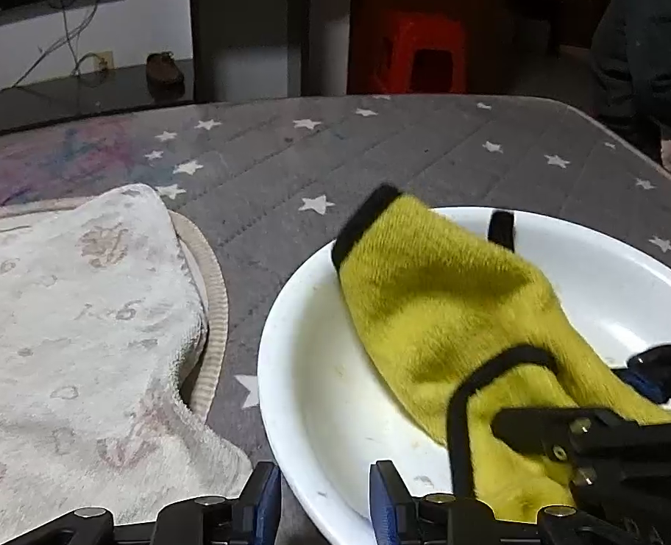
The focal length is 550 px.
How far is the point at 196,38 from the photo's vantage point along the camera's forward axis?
1.730 metres

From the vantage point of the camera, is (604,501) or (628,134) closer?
(604,501)

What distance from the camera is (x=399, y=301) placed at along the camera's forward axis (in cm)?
21.7

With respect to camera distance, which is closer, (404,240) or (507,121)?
(404,240)

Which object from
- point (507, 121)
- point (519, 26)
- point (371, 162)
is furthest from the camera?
point (519, 26)

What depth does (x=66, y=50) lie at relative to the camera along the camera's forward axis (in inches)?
76.71

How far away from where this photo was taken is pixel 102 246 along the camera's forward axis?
12.74 inches

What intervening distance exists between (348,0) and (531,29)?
225.5 centimetres

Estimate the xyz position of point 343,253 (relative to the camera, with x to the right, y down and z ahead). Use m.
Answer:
(0.003, -0.008, 0.224)

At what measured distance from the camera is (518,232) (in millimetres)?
284

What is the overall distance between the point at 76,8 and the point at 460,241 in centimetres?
224.1

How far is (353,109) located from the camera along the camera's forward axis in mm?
529

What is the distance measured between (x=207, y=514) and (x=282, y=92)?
7.277ft

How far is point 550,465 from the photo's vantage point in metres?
0.162

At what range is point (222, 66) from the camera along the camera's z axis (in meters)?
2.050

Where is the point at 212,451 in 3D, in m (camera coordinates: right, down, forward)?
(-0.044, 0.064, 0.187)

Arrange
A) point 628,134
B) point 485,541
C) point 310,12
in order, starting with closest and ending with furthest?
point 485,541
point 628,134
point 310,12

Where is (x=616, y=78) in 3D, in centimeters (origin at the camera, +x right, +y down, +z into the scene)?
(58.5, -42.6, 100.2)

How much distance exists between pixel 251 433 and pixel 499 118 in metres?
0.451

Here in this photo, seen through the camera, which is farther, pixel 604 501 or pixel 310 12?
pixel 310 12

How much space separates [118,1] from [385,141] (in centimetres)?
196.0

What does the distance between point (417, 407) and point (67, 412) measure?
151 mm

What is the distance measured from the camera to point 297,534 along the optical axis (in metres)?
0.176
